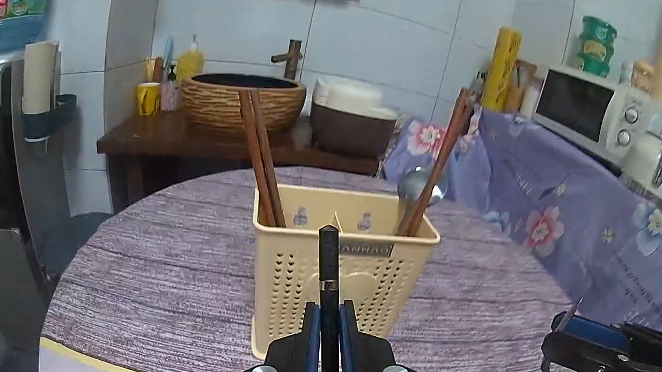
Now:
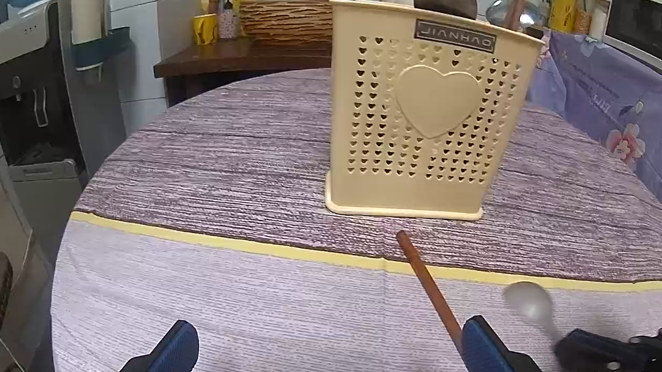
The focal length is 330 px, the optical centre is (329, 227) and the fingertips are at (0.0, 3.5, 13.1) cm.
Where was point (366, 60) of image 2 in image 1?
[281, 269]
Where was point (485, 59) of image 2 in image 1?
[382, 261]
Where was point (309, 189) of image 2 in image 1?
[238, 334]
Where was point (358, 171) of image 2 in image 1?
[276, 334]
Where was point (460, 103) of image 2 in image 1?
[358, 292]
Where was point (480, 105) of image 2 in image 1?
[376, 291]
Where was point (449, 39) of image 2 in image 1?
[351, 252]
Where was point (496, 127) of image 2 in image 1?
[390, 303]
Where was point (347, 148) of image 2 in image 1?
[267, 322]
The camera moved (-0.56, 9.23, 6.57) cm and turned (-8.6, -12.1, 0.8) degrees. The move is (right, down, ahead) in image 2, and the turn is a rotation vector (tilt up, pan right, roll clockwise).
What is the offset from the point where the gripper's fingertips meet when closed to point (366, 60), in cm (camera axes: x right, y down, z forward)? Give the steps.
In image 1: (281, 269)
Lens distortion: too large to triangulate
Depth: about 17.4 cm
Right of the camera: about 2.1 cm
Down from the camera: about -9.7 cm
Offset = (right, down, depth) - fingertips = (2.1, -9.7, 17.4) - (0.0, 3.5, 13.1) = (2.1, -13.2, 4.3) cm
If I closed now, would that point be between the fingertips? no
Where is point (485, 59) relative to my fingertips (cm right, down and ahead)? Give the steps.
In image 1: (382, 261)
Lens distortion: too large to triangulate
Depth: about 16.8 cm
Right of the camera: about 9.6 cm
Down from the camera: about -10.4 cm
Offset = (right, down, depth) - fingertips = (9.6, -10.4, 16.8) - (0.0, 3.5, 13.1) = (9.6, -13.9, 3.7) cm
If I closed now, would that point be between the fingertips? no
